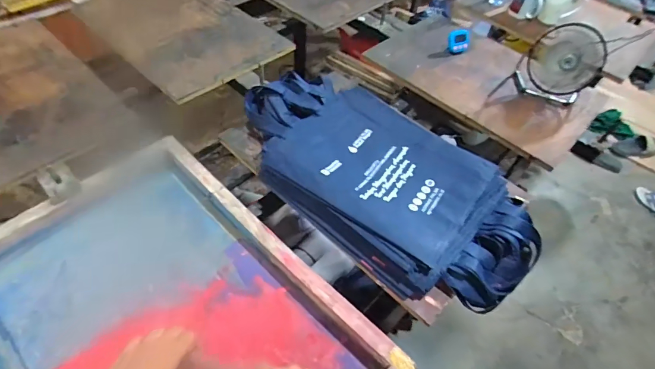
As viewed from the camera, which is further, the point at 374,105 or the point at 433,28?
the point at 433,28

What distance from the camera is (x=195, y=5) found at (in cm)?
125.1

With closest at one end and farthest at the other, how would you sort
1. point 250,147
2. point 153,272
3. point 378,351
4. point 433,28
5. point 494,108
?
point 378,351
point 153,272
point 250,147
point 494,108
point 433,28

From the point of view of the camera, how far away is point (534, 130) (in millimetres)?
965

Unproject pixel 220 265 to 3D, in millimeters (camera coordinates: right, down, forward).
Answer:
(-191, 145, 669)

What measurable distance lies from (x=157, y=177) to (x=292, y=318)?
0.403m

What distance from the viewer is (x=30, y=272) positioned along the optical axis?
2.124 ft

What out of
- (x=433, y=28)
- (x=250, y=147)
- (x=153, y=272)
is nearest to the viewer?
(x=153, y=272)

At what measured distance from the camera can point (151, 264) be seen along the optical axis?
2.207 ft

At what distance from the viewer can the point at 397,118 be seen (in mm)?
904

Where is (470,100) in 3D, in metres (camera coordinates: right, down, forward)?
(0.389, -0.227, 1.016)

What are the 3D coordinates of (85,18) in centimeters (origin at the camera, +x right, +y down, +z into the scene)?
(-80.0, -54.7, 123.5)

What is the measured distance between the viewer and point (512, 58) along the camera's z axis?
114.9 cm

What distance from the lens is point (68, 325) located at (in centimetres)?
60.3

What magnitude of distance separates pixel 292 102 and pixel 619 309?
173.8cm

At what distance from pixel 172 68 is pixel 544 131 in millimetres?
1025

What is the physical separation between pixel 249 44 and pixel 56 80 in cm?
51.0

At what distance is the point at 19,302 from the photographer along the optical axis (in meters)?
0.617

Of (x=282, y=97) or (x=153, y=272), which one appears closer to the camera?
(x=153, y=272)

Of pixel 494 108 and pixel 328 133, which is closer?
pixel 328 133

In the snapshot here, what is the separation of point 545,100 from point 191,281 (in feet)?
3.303

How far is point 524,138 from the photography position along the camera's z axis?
98.9 centimetres

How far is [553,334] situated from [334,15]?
1.563 metres
